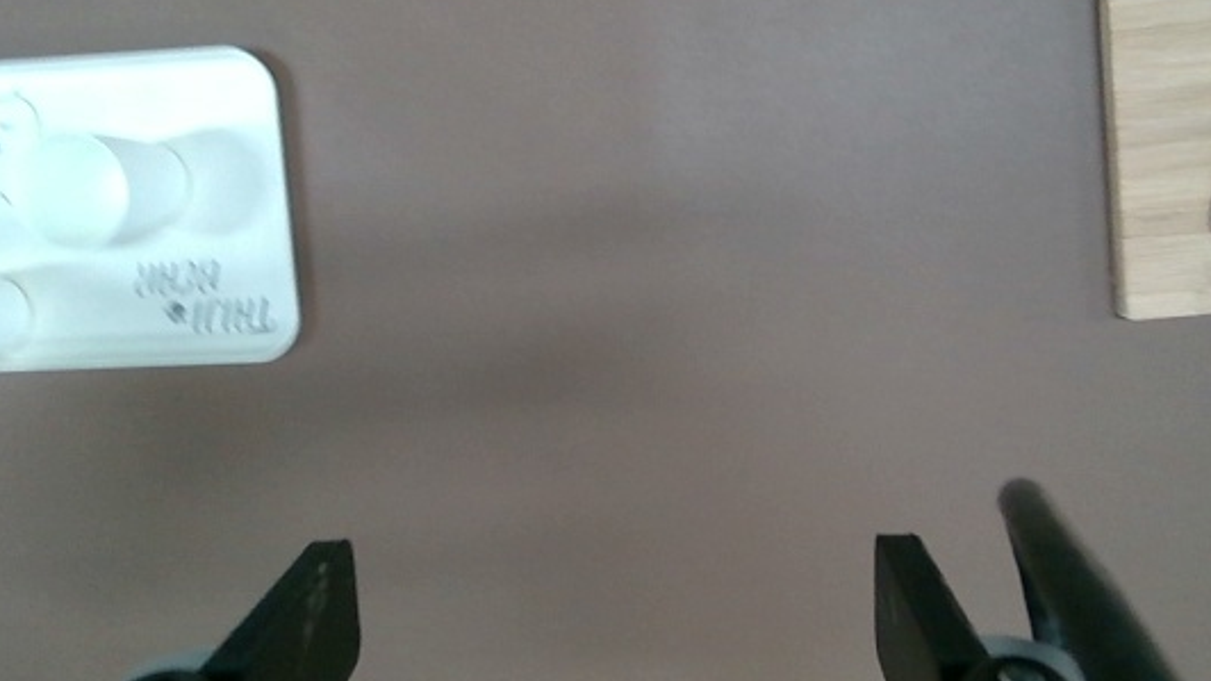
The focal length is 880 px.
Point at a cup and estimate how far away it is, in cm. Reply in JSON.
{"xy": [87, 190], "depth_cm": 54.2}
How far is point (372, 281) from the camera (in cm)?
62.3
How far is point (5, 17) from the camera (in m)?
0.62
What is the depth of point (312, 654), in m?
0.13
